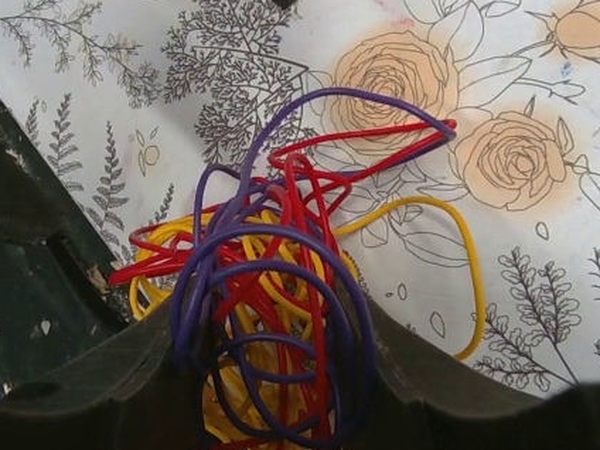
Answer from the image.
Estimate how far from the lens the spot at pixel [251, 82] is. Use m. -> 0.190 m.
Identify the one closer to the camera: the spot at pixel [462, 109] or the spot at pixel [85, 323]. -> The spot at pixel [462, 109].
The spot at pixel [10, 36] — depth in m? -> 0.250 m.
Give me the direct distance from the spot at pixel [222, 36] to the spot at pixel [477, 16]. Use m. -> 0.087 m.
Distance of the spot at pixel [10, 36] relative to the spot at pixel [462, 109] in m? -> 0.210 m.
